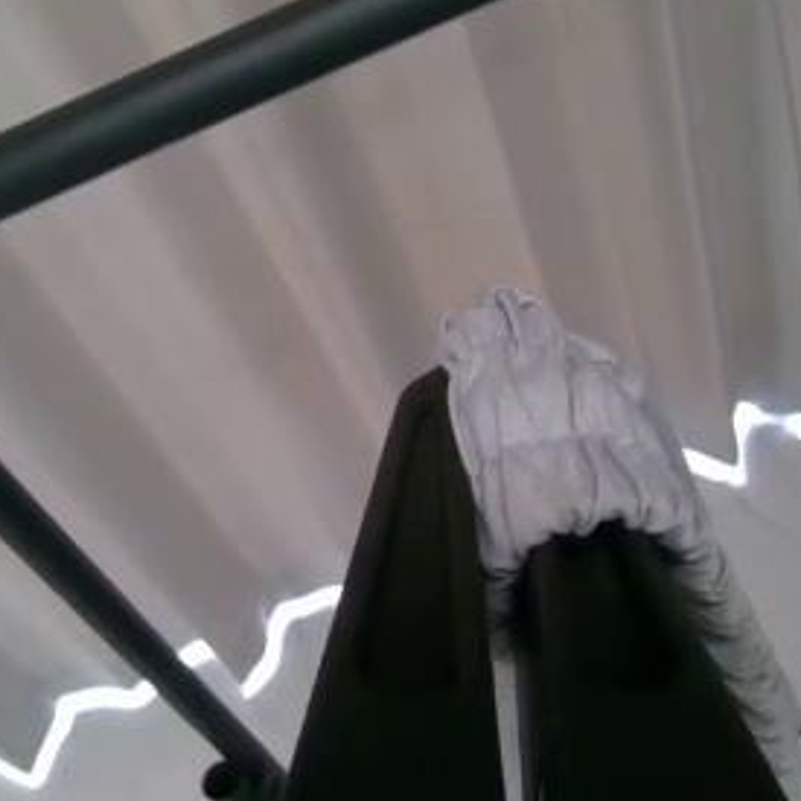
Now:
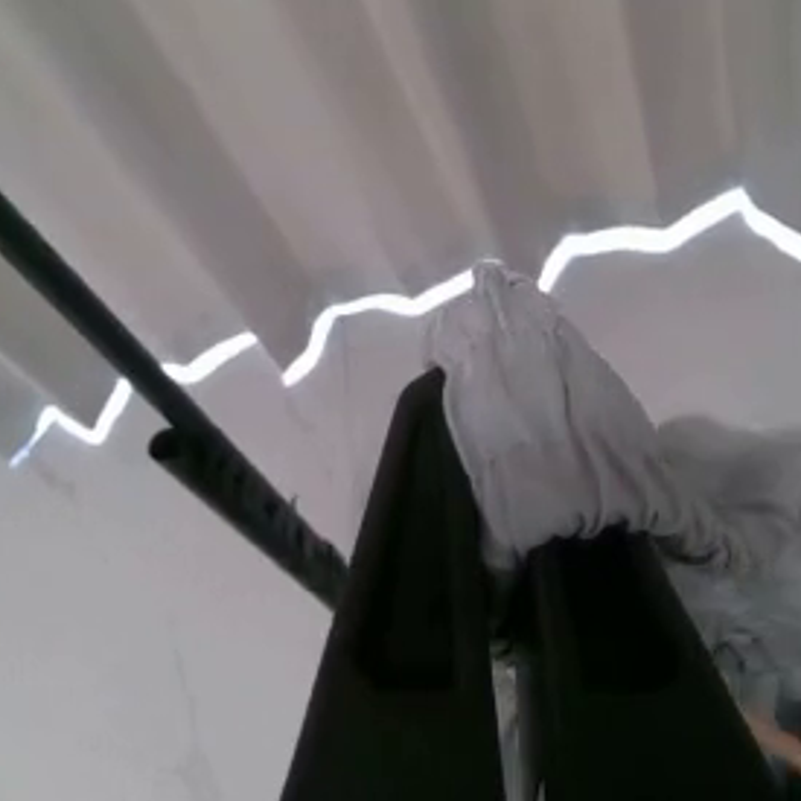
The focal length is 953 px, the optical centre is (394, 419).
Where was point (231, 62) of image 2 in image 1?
[174, 370]
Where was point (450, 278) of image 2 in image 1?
hidden
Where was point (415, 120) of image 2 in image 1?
[353, 403]
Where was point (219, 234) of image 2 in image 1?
[165, 535]
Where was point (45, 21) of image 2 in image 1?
out of view
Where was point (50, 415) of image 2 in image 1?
out of view
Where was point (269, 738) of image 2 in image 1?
out of view
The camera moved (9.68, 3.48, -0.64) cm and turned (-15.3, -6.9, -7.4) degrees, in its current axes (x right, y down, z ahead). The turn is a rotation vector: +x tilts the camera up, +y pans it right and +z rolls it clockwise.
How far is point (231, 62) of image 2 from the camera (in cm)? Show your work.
In image 1: (174, 370)
Lens distortion: small
Corrected for the turn = (174, 370) rotated by (15.3, 6.9, 7.4) degrees = (309, 87)
Shift in x = 309 − 231 = 78 px
Pixels from centre = 309 − 394 = -85 px
Depth = (focal length × move right − pixels from centre × move ahead) ÷ shift = (953 × 9.68 − (-85) × (-0.64)) ÷ 78 = (9225.04 − 54.4) ÷ 78 = 9170.64 ÷ 78 = 117.6 cm
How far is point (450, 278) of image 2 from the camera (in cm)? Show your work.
In image 1: hidden, so can't triangulate
Depth by eye ≈ 150.4 cm
